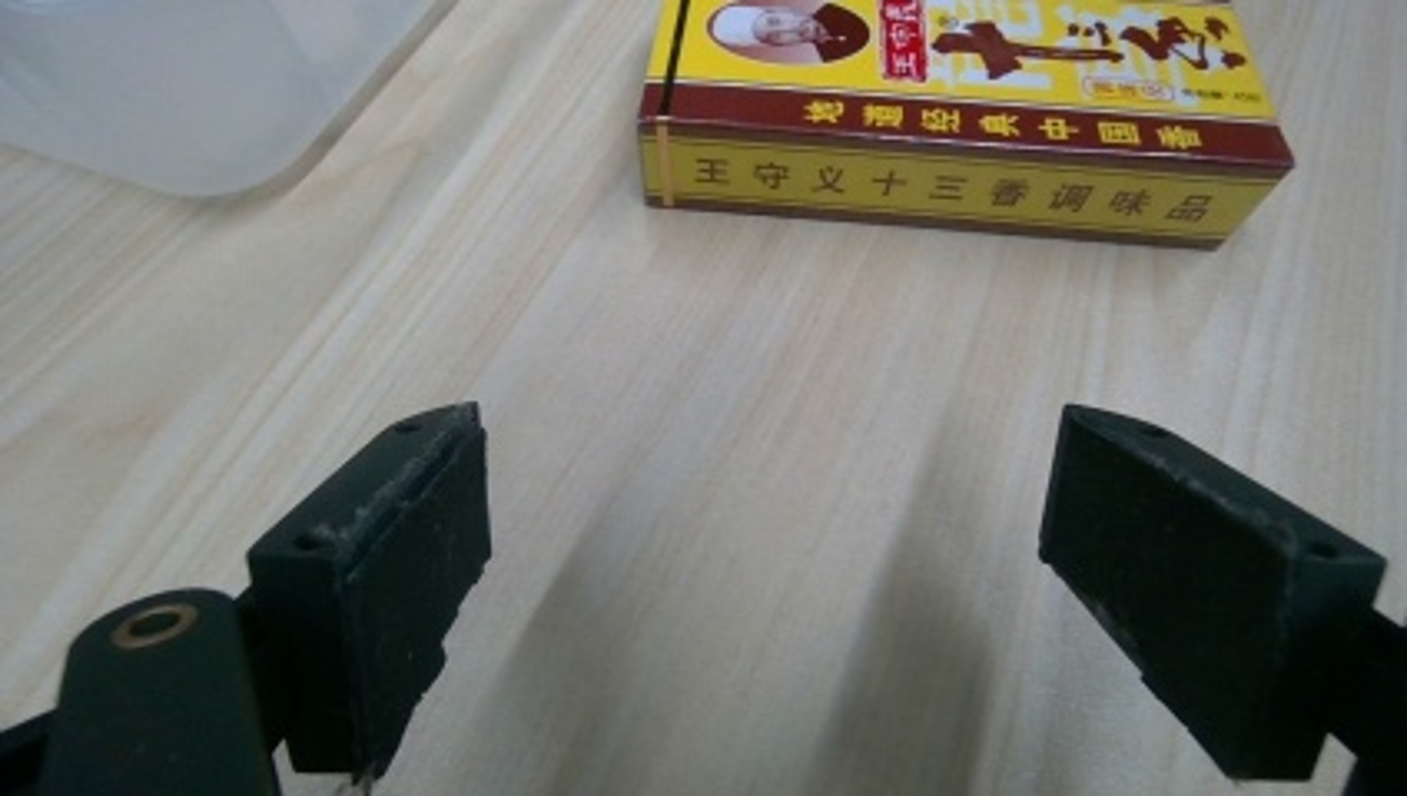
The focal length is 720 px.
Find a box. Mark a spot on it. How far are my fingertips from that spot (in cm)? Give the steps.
Where the fingertips would meet: at (765, 446), depth ≈ 11.4 cm
Box: at (1043, 117), depth ≈ 13.3 cm
Forward = object depth - fingertip depth = 13.3 - 11.4 = 1.9 cm
Right of the fingertips ≈ 5.4 cm
Down from the fingertips ≈ -6.0 cm
Straight-line distance = √(forward² + right² + down²) = √(1.9² + 5.4² + (-6.0)²) = 8.3 cm
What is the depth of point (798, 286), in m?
0.146
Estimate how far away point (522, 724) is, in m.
0.109
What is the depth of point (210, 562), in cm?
12.2
